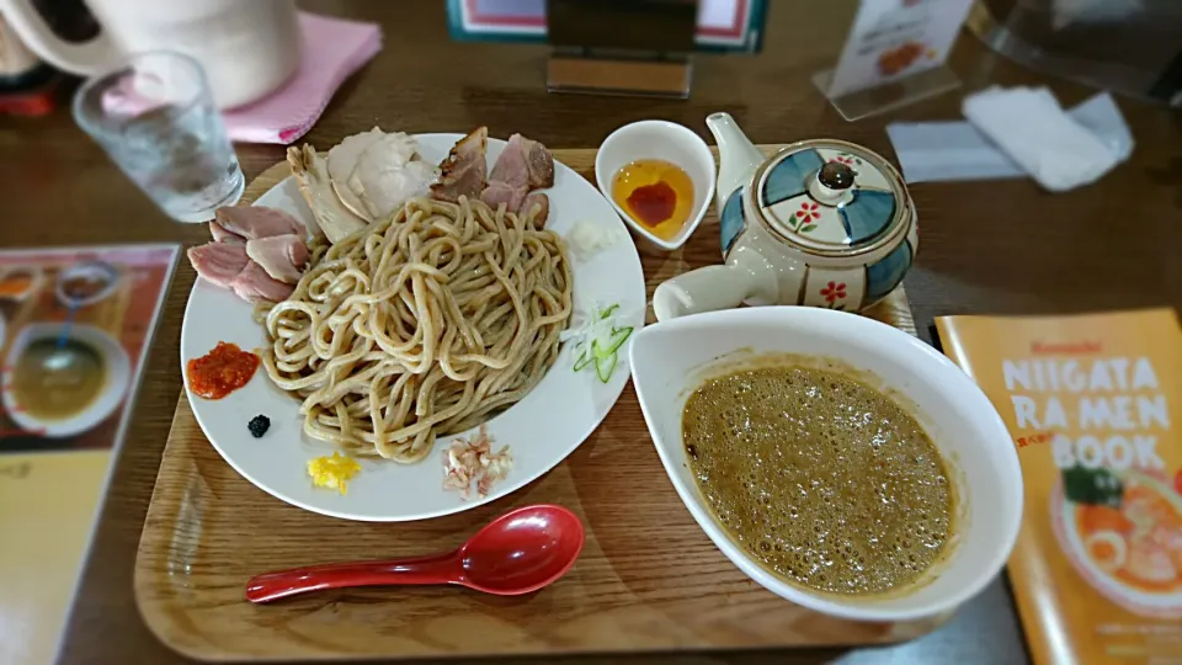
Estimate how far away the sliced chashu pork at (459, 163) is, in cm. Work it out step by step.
Edge pixels: (478, 127), (477, 198)
True size ≈ 4.7 cm
Size in the image = √((478 − 477)² + (198 − 127)²) = 71 px
Focal length ≈ 710 px
Depth = focal length × true size ÷ size in the image = 710 × 4.7 ÷ 71 = 47.0 cm
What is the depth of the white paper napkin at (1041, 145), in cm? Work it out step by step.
Edge pixels: (989, 87), (1094, 181)
True size ≈ 11.3 cm
Size in the image = √((1094 − 989)² + (181 − 87)²) = 141 px
Depth = focal length × true size ÷ size in the image = 710 × 11.3 ÷ 141 = 56.9 cm
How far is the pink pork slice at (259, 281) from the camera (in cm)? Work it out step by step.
Edge pixels: (239, 272), (283, 300)
True size ≈ 3.1 cm
Size in the image = √((283 − 239)² + (300 − 272)²) = 52 px
Depth = focal length × true size ÷ size in the image = 710 × 3.1 ÷ 52 = 42.3 cm
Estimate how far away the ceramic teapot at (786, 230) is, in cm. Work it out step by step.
Edge pixels: (662, 283), (901, 283)
True size ≈ 12.5 cm
Size in the image = 901 − 662 = 239 px
Depth = focal length × true size ÷ size in the image = 710 × 12.5 ÷ 239 = 37.1 cm
